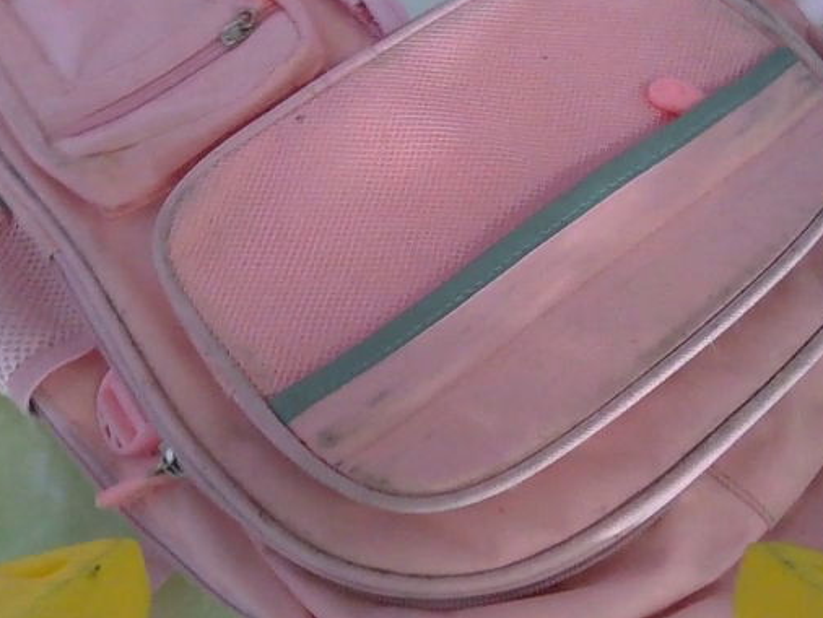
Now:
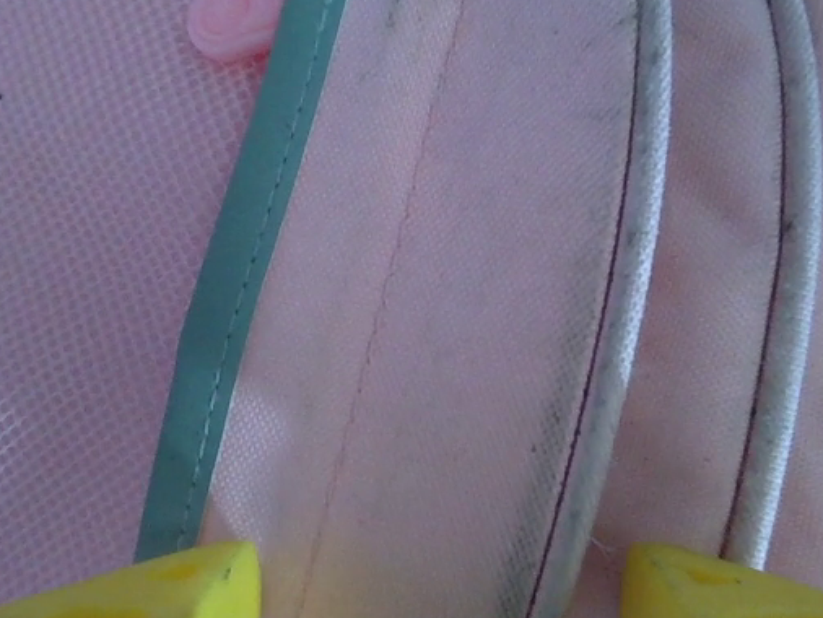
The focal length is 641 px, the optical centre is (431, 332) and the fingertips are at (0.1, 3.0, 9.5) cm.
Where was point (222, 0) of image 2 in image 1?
[671, 86]
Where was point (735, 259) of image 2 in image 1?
[820, 299]
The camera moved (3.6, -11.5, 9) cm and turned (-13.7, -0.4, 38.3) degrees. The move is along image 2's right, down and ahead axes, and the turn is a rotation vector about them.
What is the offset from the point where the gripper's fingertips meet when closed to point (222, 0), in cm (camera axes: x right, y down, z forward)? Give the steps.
Match in image 1: (671, 86)
Lens distortion: small
With the camera's turn undone = (671, 86) rotated by (13.7, 0.4, -38.3) degrees = (422, -222)
Parallax in y = -222 - 0 = -222 px
Pixels from centre = -222 - 332 = -554 px
Depth = (focal length * move down - pixels from centre * move ahead) / parallax = (641 * (-11.5) - (-554) * 9) / (-222) = (-7371.5 - (-4986)) / (-222) = -2385.5 / (-222) = 10.7 cm
Right of the camera = (x - centre x) * depth / focal length = (222 - 431) * 10.7 / 641 = -3.5 cm
Down from the camera = (y - centre y) * depth / focal length = (0 - 332) * 10.7 / 641 = -5.5 cm
From the fingertips = (right, down, depth) - fingertips = (-3.5, -5.5, 10.7) - (0.1, 3.0, 9.5) = (-3.6, -8.5, 1.2) cm
Between the fingers? no
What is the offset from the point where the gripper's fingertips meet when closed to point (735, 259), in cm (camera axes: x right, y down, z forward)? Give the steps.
Match in image 1: (820, 299)
Lens distortion: small
With the camera's turn undone = (820, 299) rotated by (13.7, 0.4, -38.3) degrees = (695, -113)
Parallax in y = -113 - 259 = -372 px
Pixels from centre = -113 - 332 = -445 px
Depth = (focal length * move down - pixels from centre * move ahead) / parallax = (641 * (-11.5) - (-445) * 9) / (-372) = (-7371.5 - (-4005)) / (-372) = -3366.5 / (-372) = 9.0 cm
Right of the camera = (x - centre x) * depth / focal length = (735 - 431) * 9.0 / 641 = 4.3 cm
Down from the camera = (y - centre y) * depth / focal length = (259 - 332) * 9.0 / 641 = -1.0 cm
From the fingertips = (right, down, depth) - fingertips = (4.3, -1.0, 9.0) - (0.1, 3.0, 9.5) = (4.2, -4.0, -0.5) cm
Between the fingers? no
